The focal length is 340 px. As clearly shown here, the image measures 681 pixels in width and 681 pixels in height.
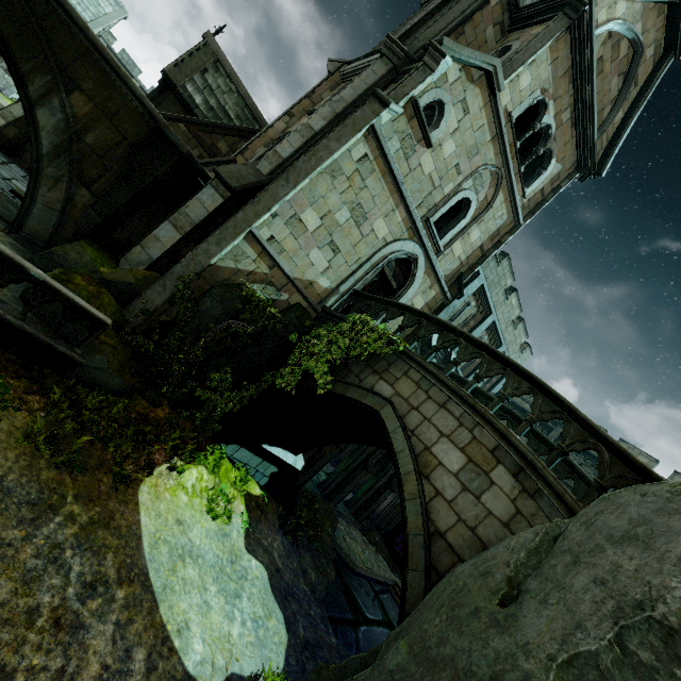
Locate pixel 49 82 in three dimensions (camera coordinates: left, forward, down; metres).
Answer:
(6.81, 7.96, -6.04)

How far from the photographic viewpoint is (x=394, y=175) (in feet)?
34.4

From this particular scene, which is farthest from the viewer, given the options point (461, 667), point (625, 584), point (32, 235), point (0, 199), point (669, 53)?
point (669, 53)

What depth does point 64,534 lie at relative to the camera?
211 inches

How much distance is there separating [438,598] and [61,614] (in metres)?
5.09

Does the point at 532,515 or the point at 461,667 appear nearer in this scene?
the point at 461,667

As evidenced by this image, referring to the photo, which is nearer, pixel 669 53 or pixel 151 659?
pixel 151 659

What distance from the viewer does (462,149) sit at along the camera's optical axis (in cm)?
1165

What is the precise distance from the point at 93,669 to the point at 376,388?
21.2 feet

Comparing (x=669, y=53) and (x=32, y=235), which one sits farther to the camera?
(x=669, y=53)

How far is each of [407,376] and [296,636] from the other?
23.7ft

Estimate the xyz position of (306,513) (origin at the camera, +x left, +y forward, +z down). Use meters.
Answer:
(1.42, 14.41, 7.32)

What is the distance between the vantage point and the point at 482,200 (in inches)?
520

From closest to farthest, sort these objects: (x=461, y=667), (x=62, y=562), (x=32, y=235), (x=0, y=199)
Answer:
(x=461, y=667), (x=62, y=562), (x=32, y=235), (x=0, y=199)

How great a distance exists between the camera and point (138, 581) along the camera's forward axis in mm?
5883

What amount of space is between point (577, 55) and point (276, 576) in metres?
19.9

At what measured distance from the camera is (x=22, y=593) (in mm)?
4492

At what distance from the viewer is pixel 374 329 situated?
30.3 feet

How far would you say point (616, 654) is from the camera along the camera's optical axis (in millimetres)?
2174

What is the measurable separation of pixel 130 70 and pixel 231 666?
4827 centimetres

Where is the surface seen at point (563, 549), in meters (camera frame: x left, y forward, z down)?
(-2.18, 3.32, 2.04)

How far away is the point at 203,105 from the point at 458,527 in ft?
65.5

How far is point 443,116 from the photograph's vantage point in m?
10.8
